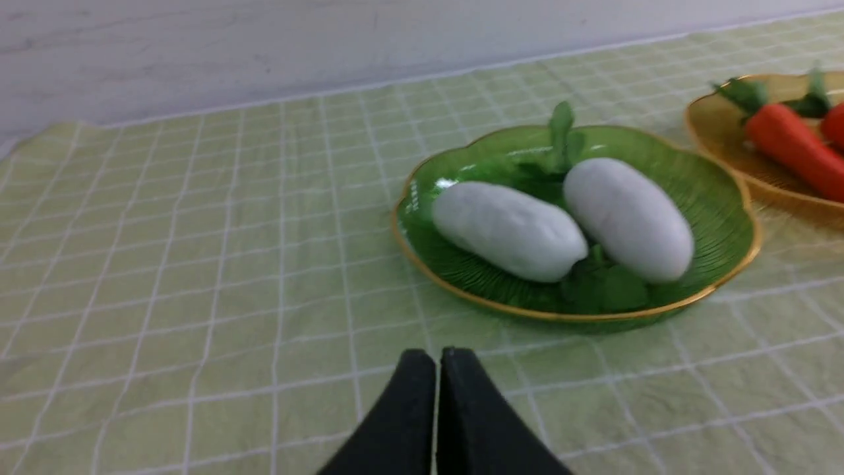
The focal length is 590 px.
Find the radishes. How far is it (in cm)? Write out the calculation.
Location: (507, 231)
Edge pixels: (492, 264), (527, 194)
Size in pixels = √((527 − 492)² + (264 − 194)²) = 78 px
Physical size ≈ 5.3 cm
Distance from the camera = focal length × physical size ÷ size in pixels = 590 × 5.3 ÷ 78 = 40.1 cm
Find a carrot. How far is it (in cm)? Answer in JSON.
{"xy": [790, 144], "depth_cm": 47.9}
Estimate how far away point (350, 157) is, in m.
0.599
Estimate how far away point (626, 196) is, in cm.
39.6
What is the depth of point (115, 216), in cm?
55.0
